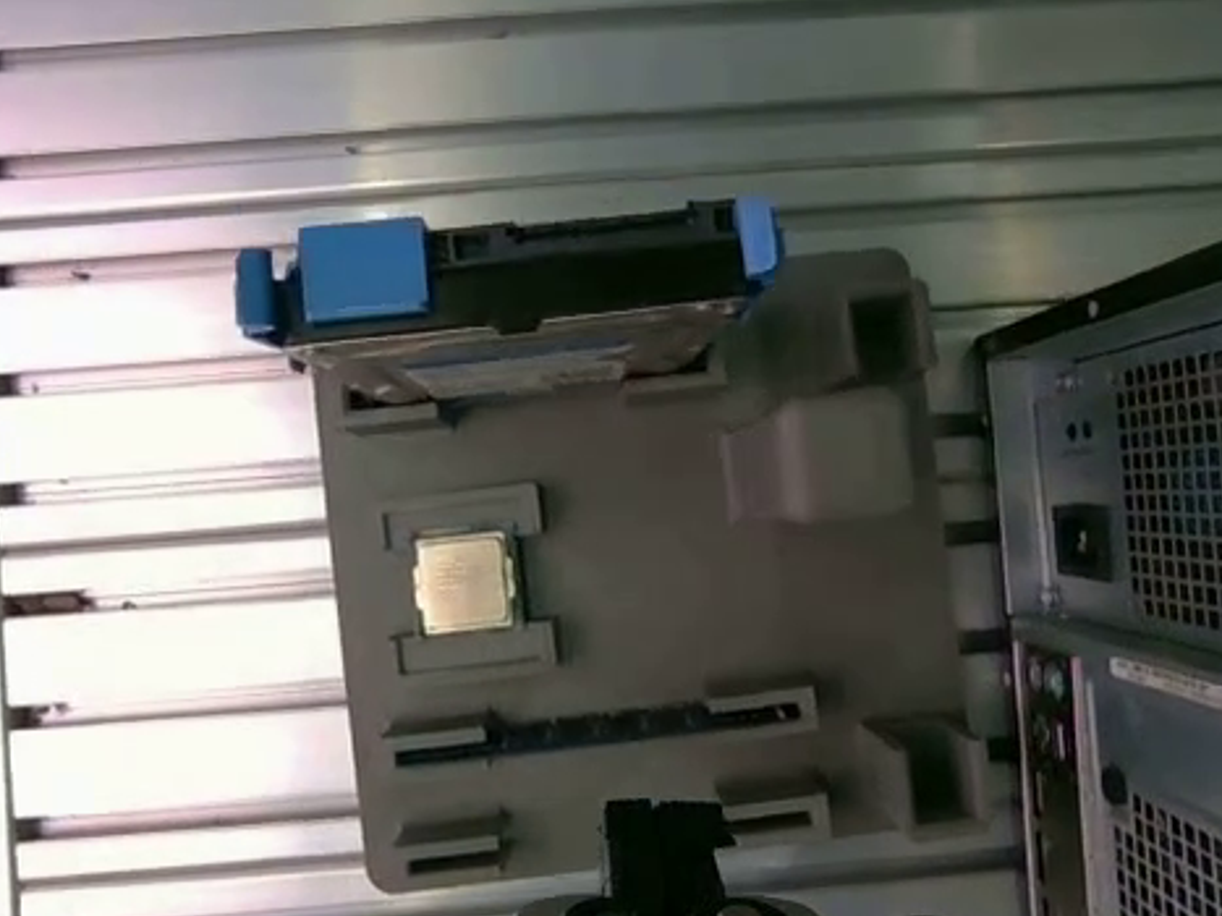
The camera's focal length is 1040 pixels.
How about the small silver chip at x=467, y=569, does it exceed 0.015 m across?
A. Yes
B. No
A
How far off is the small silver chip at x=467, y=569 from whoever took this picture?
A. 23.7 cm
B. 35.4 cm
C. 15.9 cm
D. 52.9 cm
B
